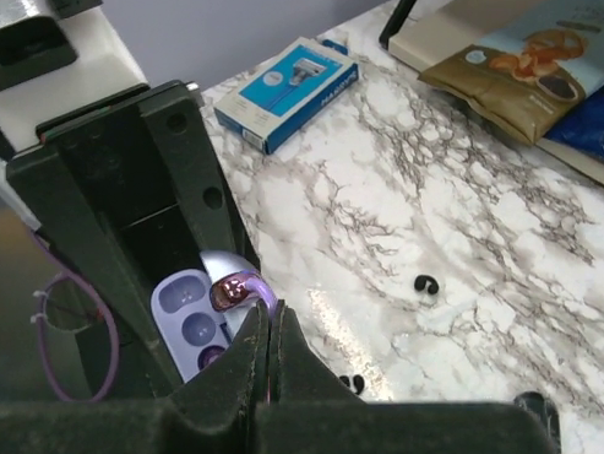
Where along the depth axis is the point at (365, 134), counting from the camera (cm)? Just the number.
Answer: 67.1
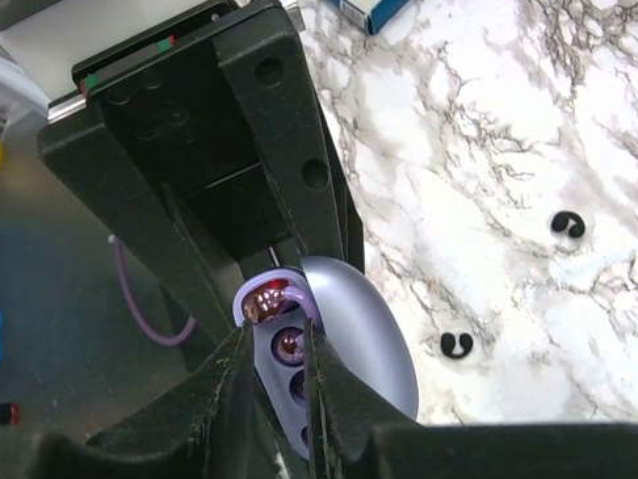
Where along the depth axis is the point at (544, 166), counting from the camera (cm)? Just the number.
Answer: 46.9
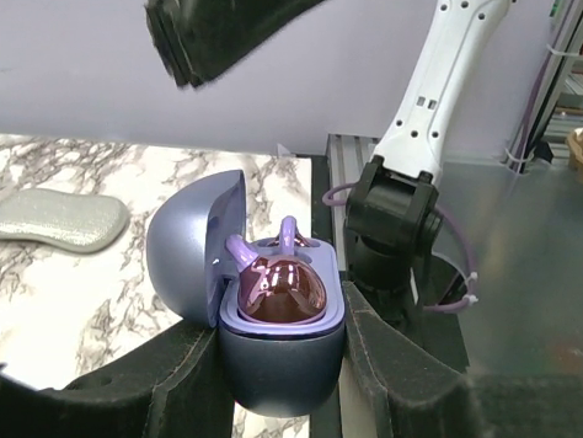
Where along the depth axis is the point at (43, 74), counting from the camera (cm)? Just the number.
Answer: 71.6
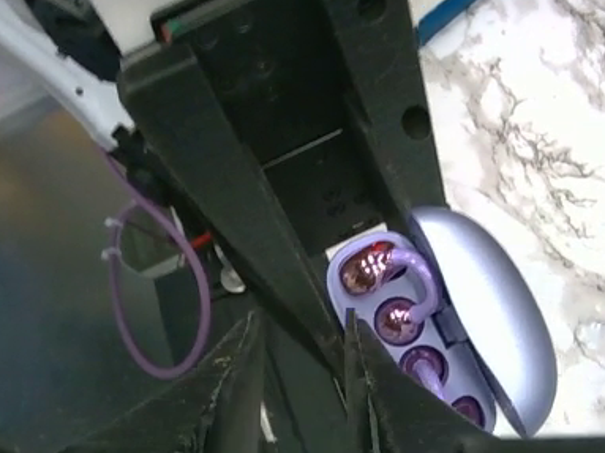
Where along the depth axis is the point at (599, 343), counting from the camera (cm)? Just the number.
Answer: 43.9
